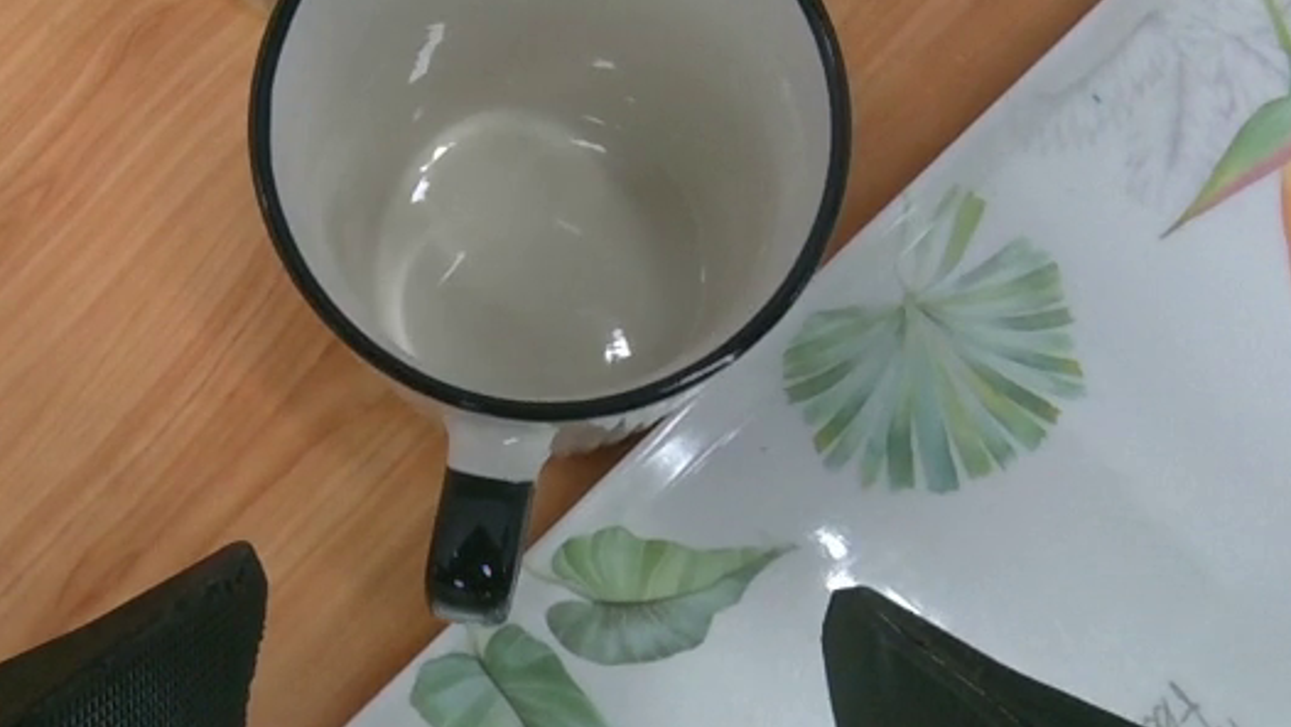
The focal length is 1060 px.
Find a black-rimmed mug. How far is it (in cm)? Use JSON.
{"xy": [553, 124], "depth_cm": 23.2}
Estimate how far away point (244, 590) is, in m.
0.142
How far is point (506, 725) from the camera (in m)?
0.237
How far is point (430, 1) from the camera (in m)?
0.180
